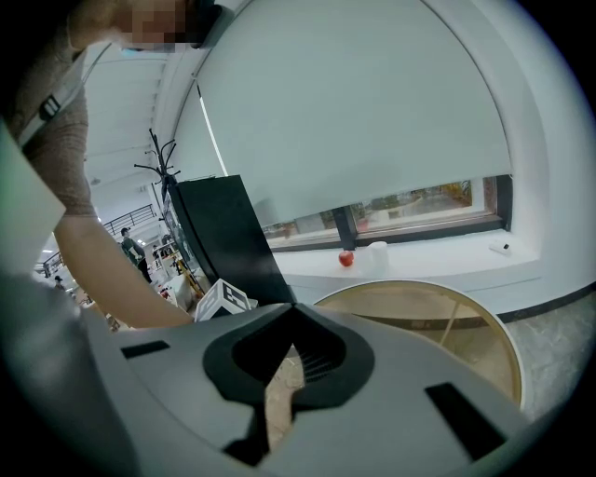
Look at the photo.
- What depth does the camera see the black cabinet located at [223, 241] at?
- approx. 63.1 cm
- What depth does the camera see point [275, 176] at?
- approx. 86.1 cm
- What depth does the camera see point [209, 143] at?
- approx. 110.2 cm
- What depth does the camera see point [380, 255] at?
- approx. 56.4 cm
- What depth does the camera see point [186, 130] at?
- approx. 126.6 cm
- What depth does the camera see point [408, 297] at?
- approx. 37.0 cm
